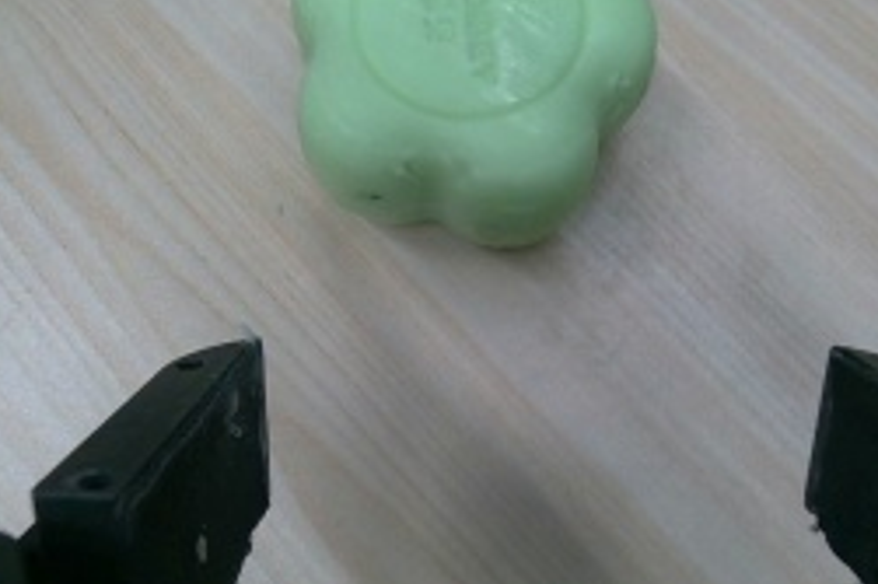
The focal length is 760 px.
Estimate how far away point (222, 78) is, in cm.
16.0
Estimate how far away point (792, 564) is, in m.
0.144
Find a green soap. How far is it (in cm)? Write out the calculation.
Position in the image: (477, 29)
Edges: (306, 78), (648, 78)
Size in pixels = 648 − 306 = 342 px
Real size ≈ 5.8 cm
Distance = focal length × real size ÷ size in pixels = 760 × 5.8 ÷ 342 = 12.9 cm
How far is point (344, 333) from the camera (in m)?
0.150
